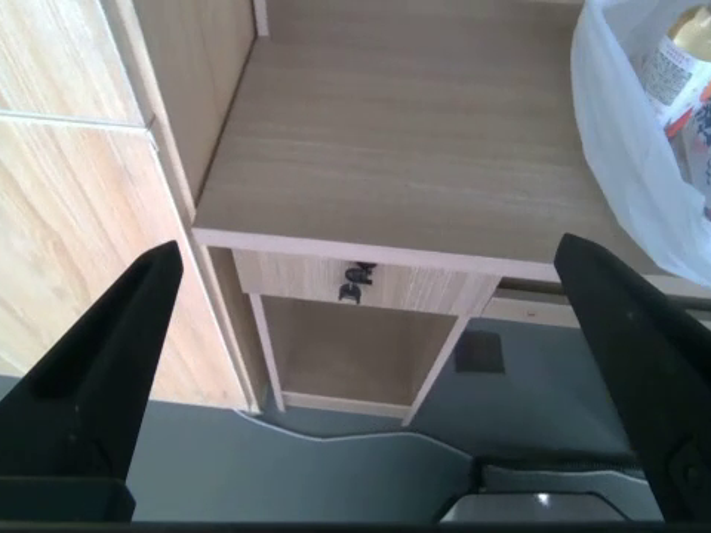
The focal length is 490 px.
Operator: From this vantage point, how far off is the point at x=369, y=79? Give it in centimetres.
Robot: Approximately 61 centimetres.
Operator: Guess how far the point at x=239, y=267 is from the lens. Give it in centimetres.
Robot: I'd estimate 55 centimetres.
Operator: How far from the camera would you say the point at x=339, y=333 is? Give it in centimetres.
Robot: 107 centimetres from the camera.
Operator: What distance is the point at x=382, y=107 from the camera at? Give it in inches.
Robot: Approximately 23 inches.
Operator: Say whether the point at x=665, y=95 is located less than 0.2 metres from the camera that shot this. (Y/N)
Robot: N
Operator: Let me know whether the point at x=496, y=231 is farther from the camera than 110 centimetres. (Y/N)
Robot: N
